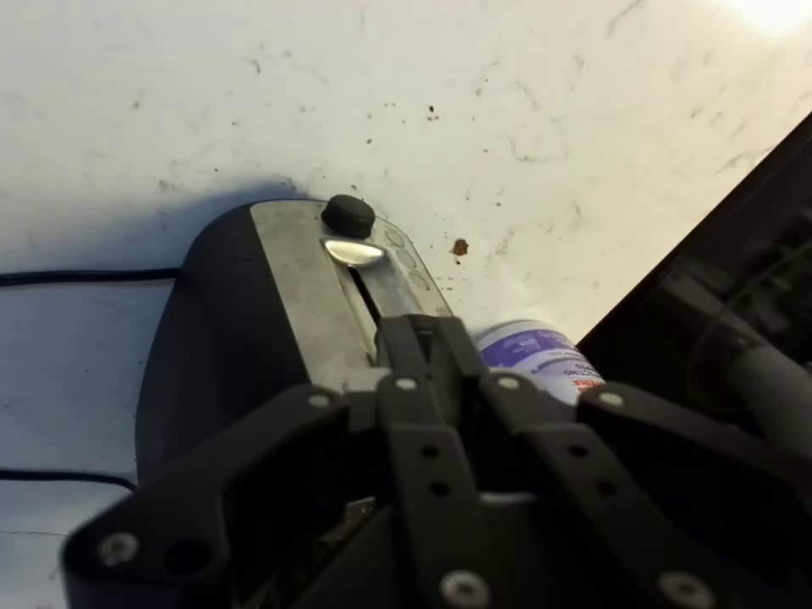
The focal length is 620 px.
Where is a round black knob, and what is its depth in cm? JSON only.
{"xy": [348, 216], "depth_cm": 32.7}
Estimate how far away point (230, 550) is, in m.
0.09
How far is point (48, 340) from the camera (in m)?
0.39
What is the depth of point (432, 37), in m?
0.33
